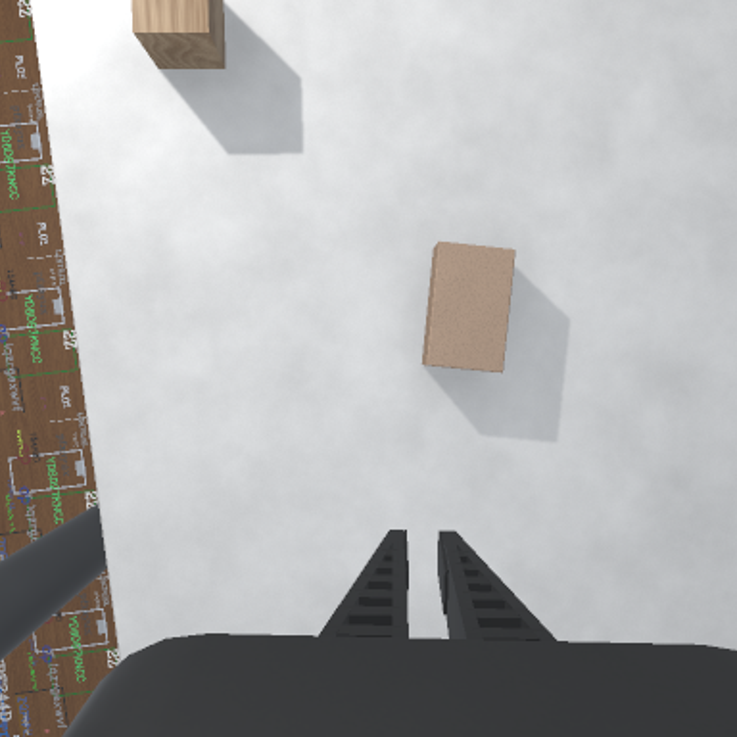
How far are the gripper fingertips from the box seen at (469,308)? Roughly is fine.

0.22 m

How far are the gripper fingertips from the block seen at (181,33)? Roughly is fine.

0.33 m

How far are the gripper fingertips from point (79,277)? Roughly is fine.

0.32 m

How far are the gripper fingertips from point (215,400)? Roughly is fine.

0.25 m

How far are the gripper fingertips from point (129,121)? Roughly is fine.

0.35 m

